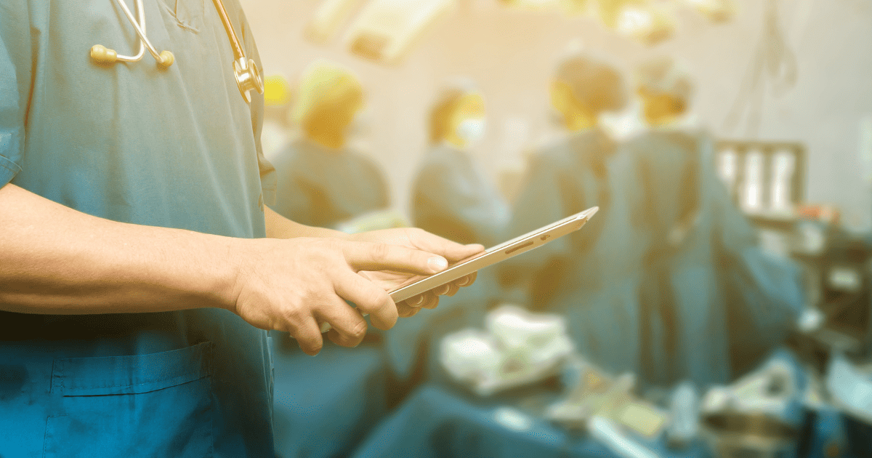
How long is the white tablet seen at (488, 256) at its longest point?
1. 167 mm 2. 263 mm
2
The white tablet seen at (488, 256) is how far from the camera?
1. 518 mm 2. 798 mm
1
